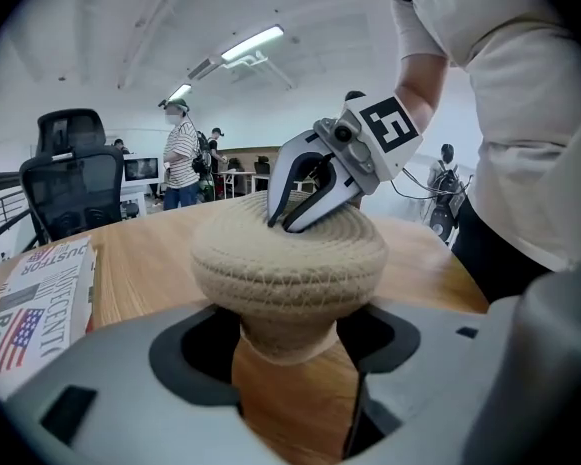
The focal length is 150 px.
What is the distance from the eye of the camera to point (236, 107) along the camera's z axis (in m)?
3.243

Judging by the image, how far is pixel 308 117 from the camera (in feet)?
8.506

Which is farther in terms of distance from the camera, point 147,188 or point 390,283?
point 147,188

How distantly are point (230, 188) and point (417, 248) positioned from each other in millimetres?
3840

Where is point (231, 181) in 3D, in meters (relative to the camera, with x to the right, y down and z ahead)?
(-1.383, -1.192, 3.277)

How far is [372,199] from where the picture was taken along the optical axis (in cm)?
257.2

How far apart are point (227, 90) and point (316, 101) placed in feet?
8.668

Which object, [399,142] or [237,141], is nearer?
[399,142]

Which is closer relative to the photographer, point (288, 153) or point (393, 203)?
point (288, 153)

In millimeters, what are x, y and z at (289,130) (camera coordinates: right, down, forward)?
(-8, -2217, 2882)

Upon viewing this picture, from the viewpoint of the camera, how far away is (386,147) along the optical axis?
12.3 centimetres

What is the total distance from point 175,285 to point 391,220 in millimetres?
632

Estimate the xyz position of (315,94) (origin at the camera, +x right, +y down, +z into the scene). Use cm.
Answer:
(52.9, -275.2, 233.6)

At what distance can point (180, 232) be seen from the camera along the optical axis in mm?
288

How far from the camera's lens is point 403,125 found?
114 mm

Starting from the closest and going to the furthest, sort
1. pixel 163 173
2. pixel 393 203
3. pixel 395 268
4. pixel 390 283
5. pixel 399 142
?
pixel 399 142
pixel 390 283
pixel 395 268
pixel 163 173
pixel 393 203

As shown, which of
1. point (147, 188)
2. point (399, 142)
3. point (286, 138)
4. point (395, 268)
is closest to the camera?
point (399, 142)

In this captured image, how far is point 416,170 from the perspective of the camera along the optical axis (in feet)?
6.725

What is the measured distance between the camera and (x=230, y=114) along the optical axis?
341.2 centimetres

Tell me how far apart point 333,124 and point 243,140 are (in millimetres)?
4343

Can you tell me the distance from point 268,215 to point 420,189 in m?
3.037

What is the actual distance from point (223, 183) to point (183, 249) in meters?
3.821

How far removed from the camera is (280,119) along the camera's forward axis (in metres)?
2.875
